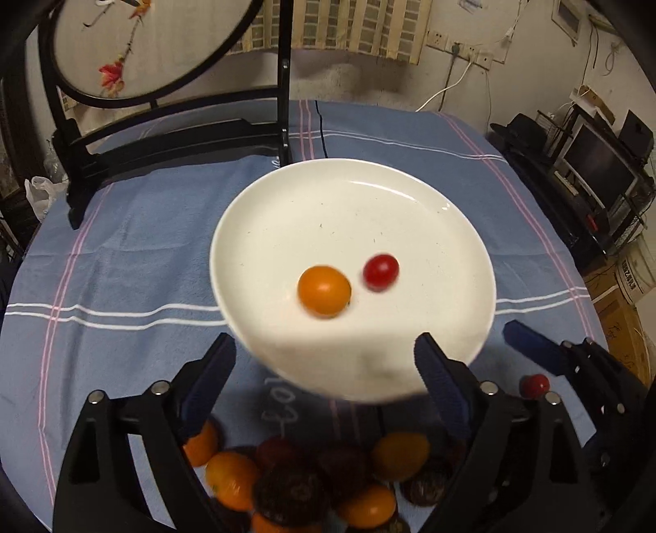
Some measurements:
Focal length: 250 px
How far off is the point at x=238, y=465 from whoever took this picture? Measure in metres.
0.108
Along the viewing direction, how far away is the point at x=460, y=286? Measure in metres.
0.221
Report the depth value at the point at x=424, y=101. Measure in metres.
0.849
i need the depth for the point at x=185, y=219
Measure in metres.
0.252
Give me the direct distance from the point at x=380, y=68 to the point at x=460, y=286. Measure in metres.
0.957
